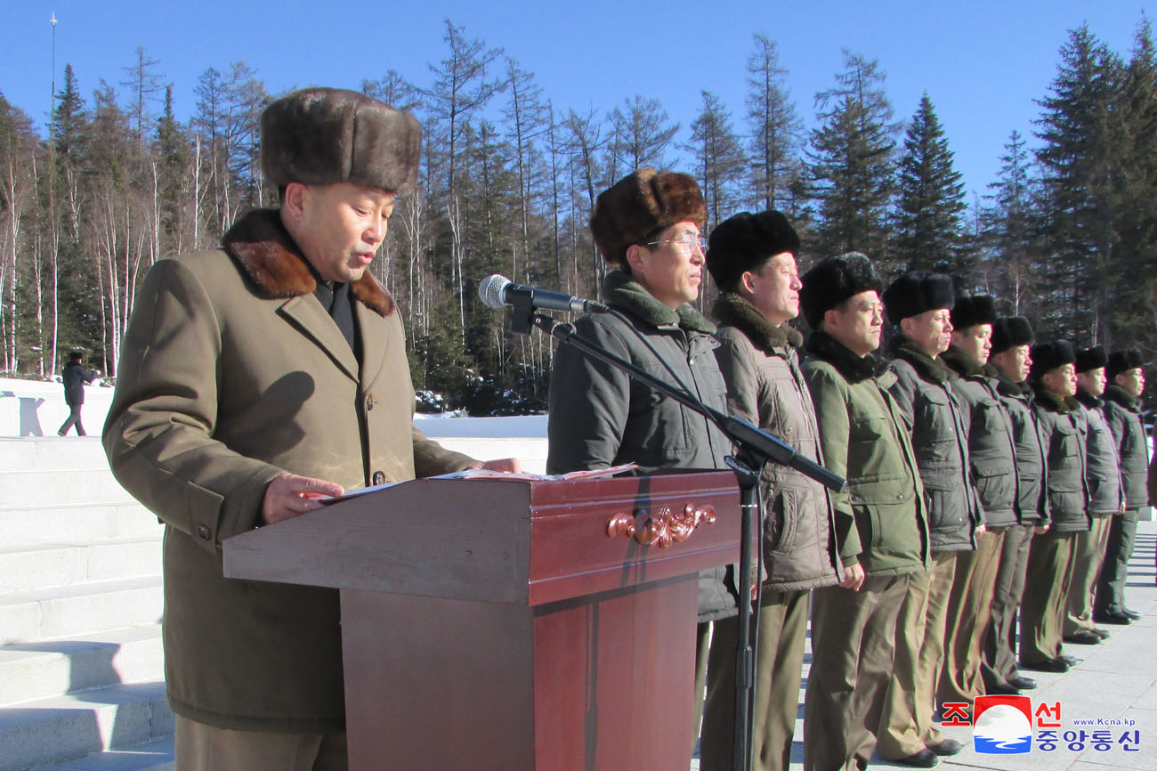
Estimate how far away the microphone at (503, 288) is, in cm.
190.7
